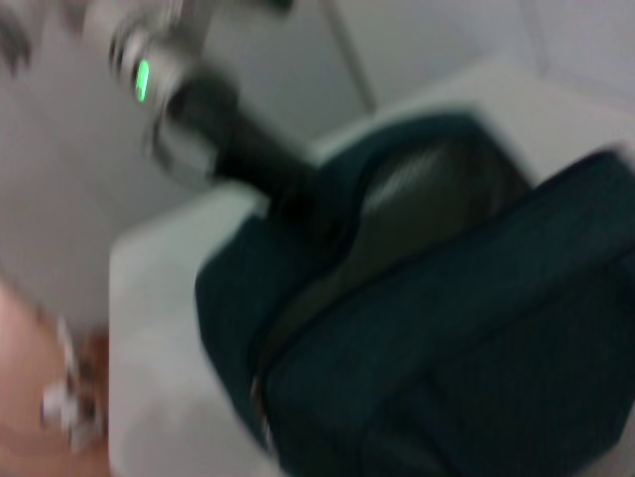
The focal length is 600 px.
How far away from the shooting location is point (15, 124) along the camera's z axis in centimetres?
149.9

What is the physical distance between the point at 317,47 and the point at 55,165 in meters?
0.745

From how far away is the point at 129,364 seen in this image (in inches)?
23.20

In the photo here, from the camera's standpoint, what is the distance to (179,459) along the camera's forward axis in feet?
1.531

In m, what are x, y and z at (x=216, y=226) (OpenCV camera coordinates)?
(-0.138, -0.019, 0.767)

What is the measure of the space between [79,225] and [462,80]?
122.8cm

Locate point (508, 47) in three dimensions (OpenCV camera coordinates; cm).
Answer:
(22.5, -23.7, 74.2)

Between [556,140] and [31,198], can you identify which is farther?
[31,198]

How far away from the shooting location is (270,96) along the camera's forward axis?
1582mm

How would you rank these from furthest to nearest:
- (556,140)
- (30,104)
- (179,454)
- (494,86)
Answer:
1. (30,104)
2. (494,86)
3. (556,140)
4. (179,454)

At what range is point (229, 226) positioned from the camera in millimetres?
754

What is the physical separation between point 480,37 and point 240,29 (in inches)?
32.99

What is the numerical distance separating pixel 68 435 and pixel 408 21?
1.619m

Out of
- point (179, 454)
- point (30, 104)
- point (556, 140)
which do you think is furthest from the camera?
point (30, 104)

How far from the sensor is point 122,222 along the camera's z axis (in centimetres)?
170.0

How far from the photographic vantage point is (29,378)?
2.058 meters

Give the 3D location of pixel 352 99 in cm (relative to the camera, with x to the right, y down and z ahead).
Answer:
(7.7, -38.1, 162.7)

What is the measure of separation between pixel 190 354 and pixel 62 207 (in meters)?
1.232

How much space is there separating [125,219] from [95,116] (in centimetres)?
30.4

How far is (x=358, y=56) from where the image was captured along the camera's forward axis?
4.717ft

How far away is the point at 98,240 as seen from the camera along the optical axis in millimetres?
1716

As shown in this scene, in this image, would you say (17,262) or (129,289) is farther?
(17,262)
